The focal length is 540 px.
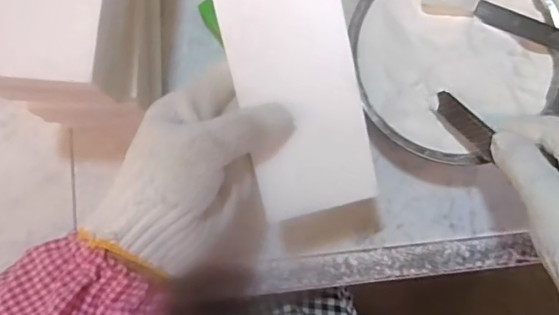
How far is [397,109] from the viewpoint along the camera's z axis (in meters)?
0.40

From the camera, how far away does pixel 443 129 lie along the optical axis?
39.8cm

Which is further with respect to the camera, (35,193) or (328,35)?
(35,193)

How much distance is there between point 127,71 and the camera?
360 millimetres

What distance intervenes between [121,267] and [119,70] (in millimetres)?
129

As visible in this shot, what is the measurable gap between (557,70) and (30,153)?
411 mm

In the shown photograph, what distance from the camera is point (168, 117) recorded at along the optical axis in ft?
1.04

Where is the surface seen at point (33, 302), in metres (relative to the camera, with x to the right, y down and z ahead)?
(-0.125, 0.074, 0.283)

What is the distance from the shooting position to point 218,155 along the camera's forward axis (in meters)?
0.30

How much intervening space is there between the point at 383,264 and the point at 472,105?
0.14 metres

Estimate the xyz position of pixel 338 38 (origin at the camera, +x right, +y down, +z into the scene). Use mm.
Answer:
(36, -73, 331)

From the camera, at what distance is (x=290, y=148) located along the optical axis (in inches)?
13.46

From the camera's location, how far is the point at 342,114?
34.1cm

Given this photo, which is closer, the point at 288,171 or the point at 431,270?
the point at 288,171

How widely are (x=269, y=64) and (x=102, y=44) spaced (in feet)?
0.32

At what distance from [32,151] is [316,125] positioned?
0.24m

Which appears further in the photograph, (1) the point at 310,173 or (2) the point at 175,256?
(1) the point at 310,173

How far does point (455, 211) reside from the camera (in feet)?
1.43

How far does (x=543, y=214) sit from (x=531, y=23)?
175 millimetres

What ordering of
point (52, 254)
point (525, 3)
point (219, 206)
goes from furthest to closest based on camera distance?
point (525, 3) > point (219, 206) > point (52, 254)

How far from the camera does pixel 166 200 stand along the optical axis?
11.33 inches

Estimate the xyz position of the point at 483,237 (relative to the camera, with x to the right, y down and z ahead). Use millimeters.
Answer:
(167, 65, 438)

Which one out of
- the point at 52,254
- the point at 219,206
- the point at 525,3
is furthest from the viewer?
the point at 525,3
